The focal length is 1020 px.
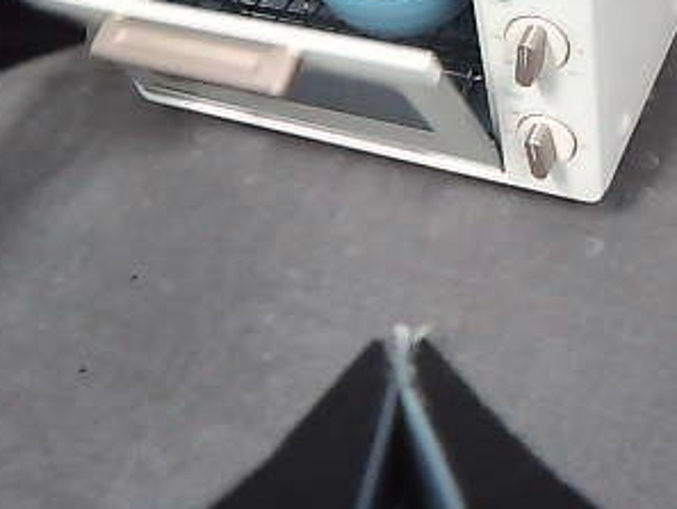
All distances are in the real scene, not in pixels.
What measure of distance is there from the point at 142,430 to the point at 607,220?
31.4 centimetres

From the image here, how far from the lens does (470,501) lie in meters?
0.09

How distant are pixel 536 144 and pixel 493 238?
8.8cm

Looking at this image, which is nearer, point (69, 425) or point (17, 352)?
point (69, 425)

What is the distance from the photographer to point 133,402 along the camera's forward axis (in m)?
0.64

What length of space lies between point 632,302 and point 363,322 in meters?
0.16

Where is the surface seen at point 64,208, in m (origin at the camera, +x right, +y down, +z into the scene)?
(-0.196, -0.034, 0.755)

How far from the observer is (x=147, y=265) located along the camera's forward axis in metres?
0.71

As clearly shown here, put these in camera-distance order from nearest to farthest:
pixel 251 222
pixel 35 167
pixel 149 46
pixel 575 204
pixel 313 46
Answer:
pixel 313 46, pixel 149 46, pixel 575 204, pixel 251 222, pixel 35 167

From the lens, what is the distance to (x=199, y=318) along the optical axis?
0.67 meters

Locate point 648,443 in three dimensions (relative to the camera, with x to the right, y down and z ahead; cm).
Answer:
(16.7, 10.2, 55.5)

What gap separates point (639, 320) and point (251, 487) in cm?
54.1

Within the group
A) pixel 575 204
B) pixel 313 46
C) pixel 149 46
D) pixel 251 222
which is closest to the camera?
pixel 313 46

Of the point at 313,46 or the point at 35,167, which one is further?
the point at 35,167

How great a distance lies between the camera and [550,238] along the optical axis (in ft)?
2.13

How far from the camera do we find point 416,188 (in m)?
0.70

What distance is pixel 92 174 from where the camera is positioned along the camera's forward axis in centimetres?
77.1

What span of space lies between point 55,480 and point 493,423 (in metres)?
0.56

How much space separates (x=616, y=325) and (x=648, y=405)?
54mm

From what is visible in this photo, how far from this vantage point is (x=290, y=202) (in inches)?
28.16

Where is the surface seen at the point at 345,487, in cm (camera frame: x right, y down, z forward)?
(0.1, 2.0, 9.2)

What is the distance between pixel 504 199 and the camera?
67.8cm

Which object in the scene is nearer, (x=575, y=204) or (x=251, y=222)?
(x=575, y=204)
